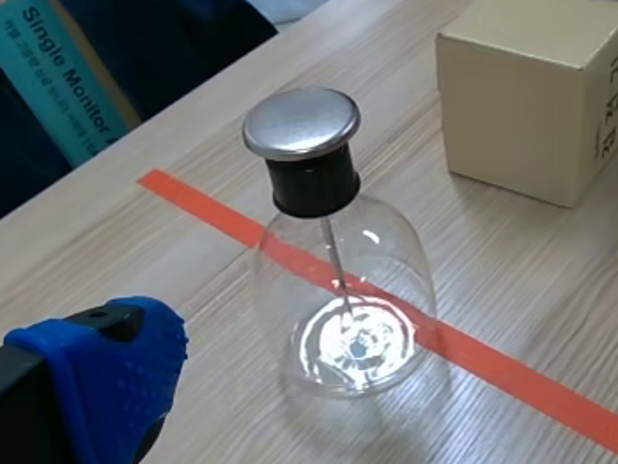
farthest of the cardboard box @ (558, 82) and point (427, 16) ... point (427, 16)
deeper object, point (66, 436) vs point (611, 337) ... point (611, 337)
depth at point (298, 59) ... 64.8 cm
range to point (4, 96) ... 60.6 cm
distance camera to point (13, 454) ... 8.1 cm
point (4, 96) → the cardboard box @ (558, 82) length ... 44.1 cm
